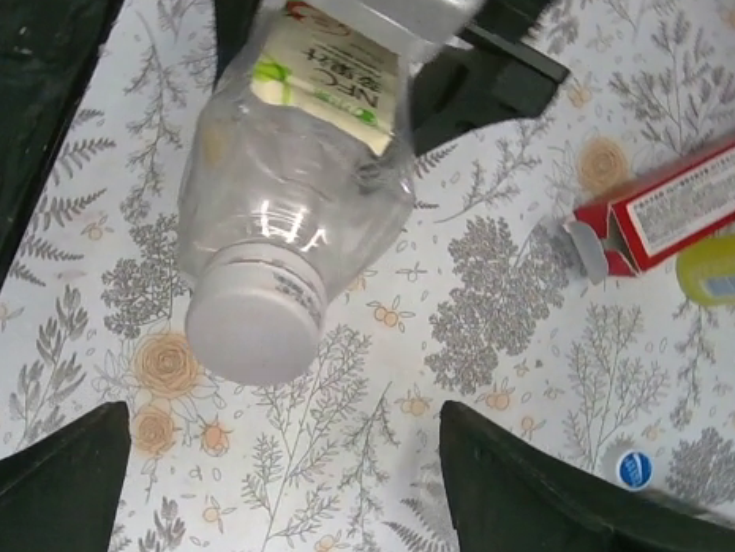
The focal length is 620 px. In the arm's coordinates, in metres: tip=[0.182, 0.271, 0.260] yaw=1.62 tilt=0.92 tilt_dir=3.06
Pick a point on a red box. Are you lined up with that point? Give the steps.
Red box: pixel (655, 215)
Going straight down, the gripper lands at: (222, 382)
Gap right in the picture ≈ 0.271 m
Gap up in the picture ≈ 0.107 m
Picture right, in the arm's axes = (cos(yaw), sin(yaw)) = (cos(1.62), sin(1.62)) = (-0.049, 0.999)
Picture up, in the arm's axes = (-sin(yaw), cos(yaw)) = (-0.999, -0.049)
Move = gap right × picture right + gap up × picture up = 0.271 × (-0.049, 0.999) + 0.107 × (-0.999, -0.049) = (-0.120, 0.265) m
New position = tip + move = (0.182, 0.271) + (-0.120, 0.265) = (0.062, 0.536) m
Distance to move = √((-0.120)² + 0.265²) = 0.291 m
Lined up (within 0.02 m)? 0.291 ≥ 0.02, so no
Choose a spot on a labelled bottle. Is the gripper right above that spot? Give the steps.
Labelled bottle: pixel (296, 195)
Going straight down, the gripper lands at: (222, 382)
Gap right in the picture ≈ 0.009 m
Gap up in the picture ≈ 0.063 m
Picture right, in the arm's axes = (cos(yaw), sin(yaw)) = (cos(1.62), sin(1.62)) = (-0.049, 0.999)
Picture up, in the arm's axes = (-sin(yaw), cos(yaw)) = (-0.999, -0.049)
Move = gap right × picture right + gap up × picture up = 0.009 × (-0.049, 0.999) + 0.063 × (-0.999, -0.049) = (-0.063, 0.006) m
New position = tip + move = (0.182, 0.271) + (-0.063, 0.006) = (0.119, 0.277) m
Distance to move = √((-0.063)² + 0.006²) = 0.063 m
Lined up (within 0.02 m)? 0.063 ≥ 0.02, so no
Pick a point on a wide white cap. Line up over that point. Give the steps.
Wide white cap: pixel (258, 306)
Going straight down, the gripper lands at: (222, 382)
Gap right in the picture ≈ -0.004 m
Gap up in the picture ≈ 0.028 m
Picture right, in the arm's axes = (cos(yaw), sin(yaw)) = (cos(1.62), sin(1.62)) = (-0.049, 0.999)
Picture up, in the arm's axes = (-sin(yaw), cos(yaw)) = (-0.999, -0.049)
Move = gap right × picture right + gap up × picture up = -0.004 × (-0.049, 0.999) + 0.028 × (-0.999, -0.049) = (-0.028, -0.005) m
New position = tip + move = (0.182, 0.271) + (-0.028, -0.005) = (0.154, 0.266) m
Distance to move = √((-0.028)² + (-0.005)²) = 0.028 m
Lined up to begin with (within 0.02 m)? 0.028 ≥ 0.02, so no
